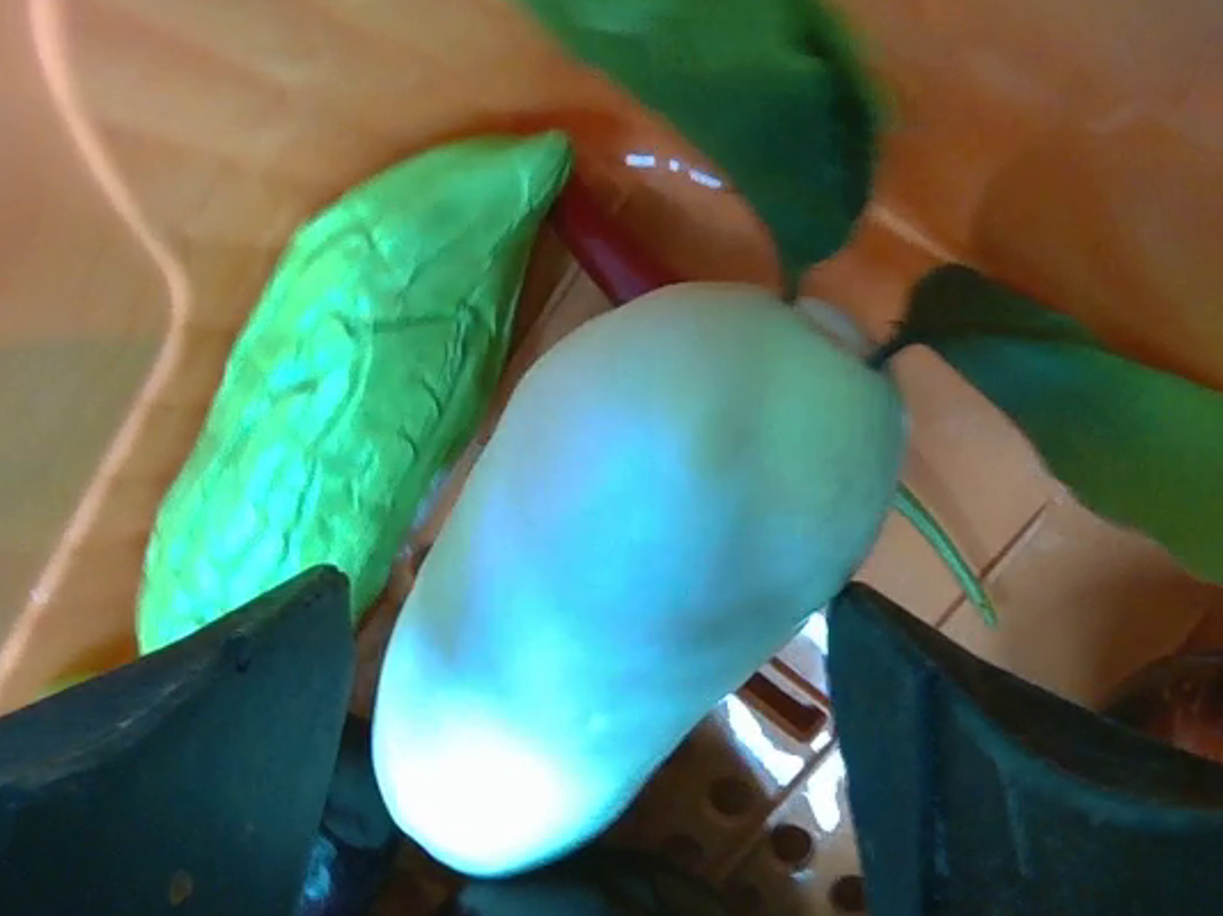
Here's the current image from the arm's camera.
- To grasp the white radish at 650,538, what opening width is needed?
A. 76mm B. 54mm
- B
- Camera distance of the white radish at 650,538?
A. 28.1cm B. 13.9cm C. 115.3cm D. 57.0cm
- B
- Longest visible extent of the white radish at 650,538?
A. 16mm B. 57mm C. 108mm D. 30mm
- C
